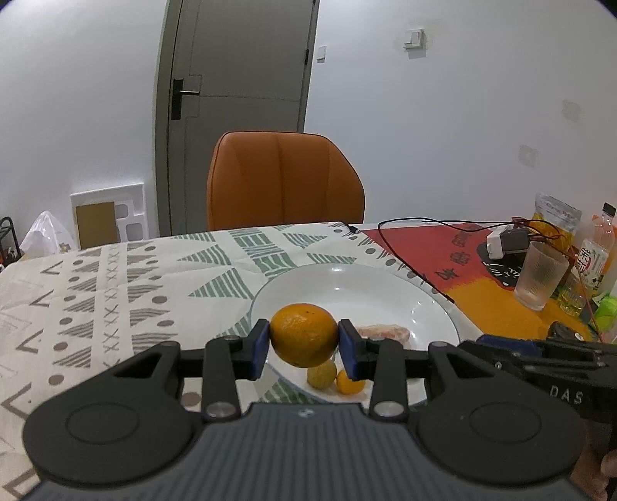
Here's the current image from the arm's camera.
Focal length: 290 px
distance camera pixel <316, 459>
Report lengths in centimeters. 4.5cm
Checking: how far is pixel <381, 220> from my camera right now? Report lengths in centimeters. 121.1cm
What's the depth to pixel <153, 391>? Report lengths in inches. 2.4in
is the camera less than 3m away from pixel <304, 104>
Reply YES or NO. YES
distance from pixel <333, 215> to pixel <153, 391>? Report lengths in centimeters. 81.3cm
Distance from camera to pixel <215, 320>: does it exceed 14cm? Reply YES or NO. YES
